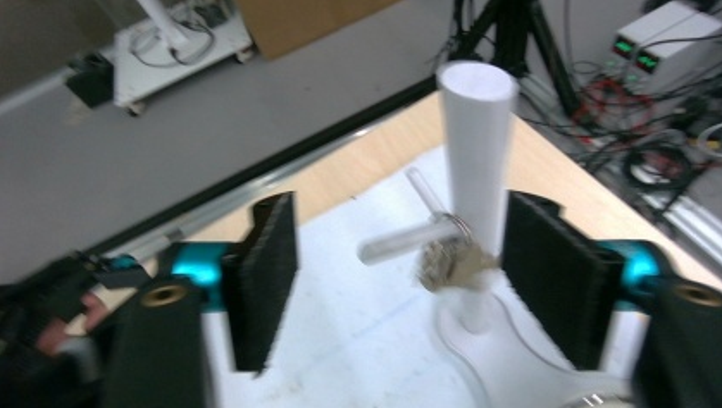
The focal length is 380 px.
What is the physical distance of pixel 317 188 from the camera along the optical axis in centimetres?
46.0

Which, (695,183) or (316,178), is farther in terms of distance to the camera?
(695,183)

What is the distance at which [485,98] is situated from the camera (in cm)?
9.3

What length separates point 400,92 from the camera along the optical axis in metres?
1.434

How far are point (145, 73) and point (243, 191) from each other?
96.8cm

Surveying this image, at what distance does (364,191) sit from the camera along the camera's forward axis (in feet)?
1.361

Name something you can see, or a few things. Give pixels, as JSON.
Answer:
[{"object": "clear peg", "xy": [402, 240]}, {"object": "ring", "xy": [450, 257]}]

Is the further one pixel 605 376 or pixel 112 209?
pixel 112 209

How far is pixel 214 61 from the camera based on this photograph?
1.710 m

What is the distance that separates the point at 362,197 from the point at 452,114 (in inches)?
12.26

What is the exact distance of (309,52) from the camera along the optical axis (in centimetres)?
171.3

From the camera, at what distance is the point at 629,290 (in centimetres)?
7.3

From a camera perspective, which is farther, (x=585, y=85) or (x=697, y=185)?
(x=585, y=85)

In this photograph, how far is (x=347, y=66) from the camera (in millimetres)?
1598

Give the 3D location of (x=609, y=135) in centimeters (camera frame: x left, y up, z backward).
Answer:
(-73.6, 20.4, -110.2)

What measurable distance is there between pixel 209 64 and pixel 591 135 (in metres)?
1.572

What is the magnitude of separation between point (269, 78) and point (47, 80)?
1450 millimetres

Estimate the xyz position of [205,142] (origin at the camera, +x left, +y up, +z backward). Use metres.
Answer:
(0.645, 0.258, -1.557)
